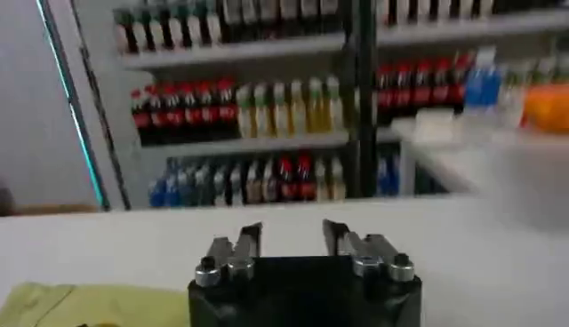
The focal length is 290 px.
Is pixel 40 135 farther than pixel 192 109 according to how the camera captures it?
Yes

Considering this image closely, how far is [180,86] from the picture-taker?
3.621ft

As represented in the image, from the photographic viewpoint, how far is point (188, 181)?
1141 mm

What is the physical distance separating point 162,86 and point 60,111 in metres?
1.150

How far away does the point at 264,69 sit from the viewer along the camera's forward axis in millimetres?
1127

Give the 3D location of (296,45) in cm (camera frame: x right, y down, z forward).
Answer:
(3.5, -42.5, 101.1)

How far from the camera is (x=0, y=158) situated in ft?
6.382

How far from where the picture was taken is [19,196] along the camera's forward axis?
2.080 meters

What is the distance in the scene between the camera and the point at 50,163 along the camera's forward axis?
6.458 ft

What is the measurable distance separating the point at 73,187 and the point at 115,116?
2.328ft

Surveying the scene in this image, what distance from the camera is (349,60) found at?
1100 millimetres

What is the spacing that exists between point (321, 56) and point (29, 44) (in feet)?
5.499

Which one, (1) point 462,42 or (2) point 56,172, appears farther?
(2) point 56,172

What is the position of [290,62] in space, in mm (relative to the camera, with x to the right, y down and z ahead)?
(15, -402, 1111)

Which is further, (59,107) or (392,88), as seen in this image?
(59,107)

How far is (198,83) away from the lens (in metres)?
1.106

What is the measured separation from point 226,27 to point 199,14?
10.2 cm
